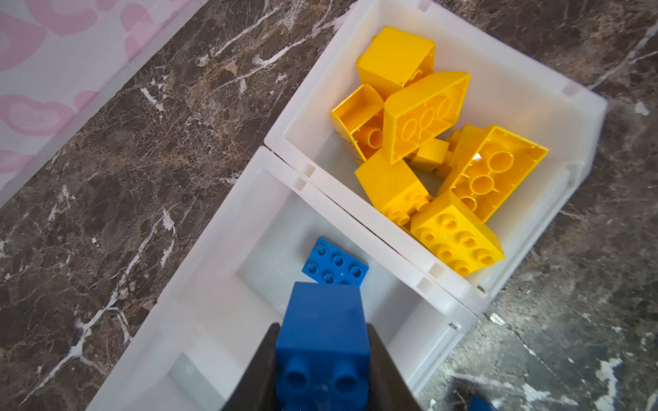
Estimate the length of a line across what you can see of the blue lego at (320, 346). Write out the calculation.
Real span: about 3.2 cm
Opposite edges: (275, 346), (369, 346)
Span in the image = 369 - 275 = 94 px
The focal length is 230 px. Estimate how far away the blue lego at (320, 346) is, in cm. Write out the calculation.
Distance = focal length * real span / span in the image = 230 * 3.2 / 94 = 7.8 cm
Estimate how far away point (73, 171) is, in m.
0.271
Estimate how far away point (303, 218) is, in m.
0.216
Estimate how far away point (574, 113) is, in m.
0.121
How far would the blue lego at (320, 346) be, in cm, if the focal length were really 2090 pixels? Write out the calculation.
Distance = focal length * real span / span in the image = 2090 * 3.2 / 94 = 71.1 cm
